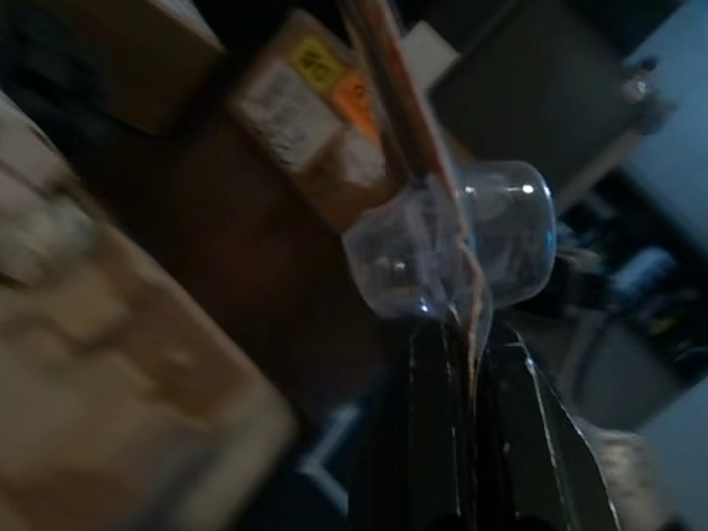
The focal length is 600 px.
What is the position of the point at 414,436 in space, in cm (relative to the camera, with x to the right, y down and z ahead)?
(0.8, 2.1, 7.4)

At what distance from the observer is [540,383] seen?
8.1 centimetres

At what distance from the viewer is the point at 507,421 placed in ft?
0.242

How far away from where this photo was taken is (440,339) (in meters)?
0.090

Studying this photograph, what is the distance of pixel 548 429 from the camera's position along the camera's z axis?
7.4cm

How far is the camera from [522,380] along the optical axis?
0.262ft

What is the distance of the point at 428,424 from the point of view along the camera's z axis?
0.075 meters

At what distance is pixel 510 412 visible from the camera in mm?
75

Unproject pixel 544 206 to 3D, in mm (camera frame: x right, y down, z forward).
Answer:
(35, -11, 108)

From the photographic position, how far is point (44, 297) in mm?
257

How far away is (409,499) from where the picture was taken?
0.068 meters
